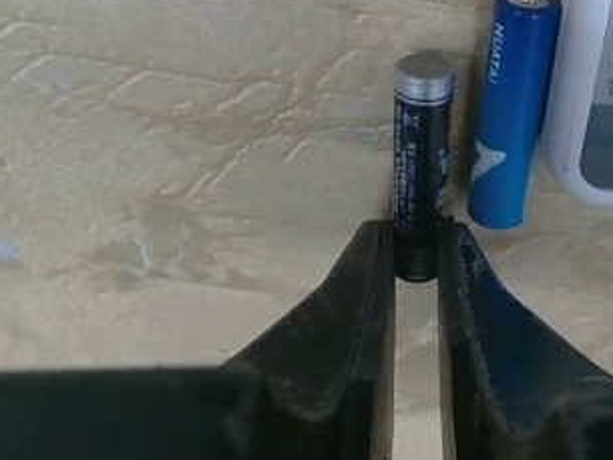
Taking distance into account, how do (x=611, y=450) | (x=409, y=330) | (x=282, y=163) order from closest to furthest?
(x=611, y=450) → (x=282, y=163) → (x=409, y=330)

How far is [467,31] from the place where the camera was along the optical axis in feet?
0.41

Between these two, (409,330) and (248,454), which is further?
(409,330)

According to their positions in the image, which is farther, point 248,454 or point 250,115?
point 250,115

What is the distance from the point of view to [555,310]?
16.3 centimetres

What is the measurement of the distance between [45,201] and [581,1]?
0.348ft

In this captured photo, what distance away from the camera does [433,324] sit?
17.0cm

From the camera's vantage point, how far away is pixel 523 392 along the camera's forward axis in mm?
73

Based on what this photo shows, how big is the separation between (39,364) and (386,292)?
108 millimetres

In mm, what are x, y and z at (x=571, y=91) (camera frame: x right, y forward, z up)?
(40, 114, 21)

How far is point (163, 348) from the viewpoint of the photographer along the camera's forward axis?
0.596ft

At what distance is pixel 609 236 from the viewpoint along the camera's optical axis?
0.15 m

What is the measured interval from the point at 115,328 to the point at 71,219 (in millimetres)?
30

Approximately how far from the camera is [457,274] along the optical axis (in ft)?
0.37

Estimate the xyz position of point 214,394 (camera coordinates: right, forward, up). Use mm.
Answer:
(-4, 36, -7)

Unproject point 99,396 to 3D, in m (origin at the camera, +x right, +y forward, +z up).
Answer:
(-0.009, 0.036, -0.007)

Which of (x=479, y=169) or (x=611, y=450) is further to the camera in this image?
(x=479, y=169)

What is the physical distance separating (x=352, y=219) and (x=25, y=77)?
6.3 centimetres

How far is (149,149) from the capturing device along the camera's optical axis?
148 millimetres

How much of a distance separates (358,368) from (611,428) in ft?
0.16

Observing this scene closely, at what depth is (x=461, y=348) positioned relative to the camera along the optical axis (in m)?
0.09

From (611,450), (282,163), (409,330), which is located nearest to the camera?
(611,450)

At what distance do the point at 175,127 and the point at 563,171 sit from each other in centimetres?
6.8
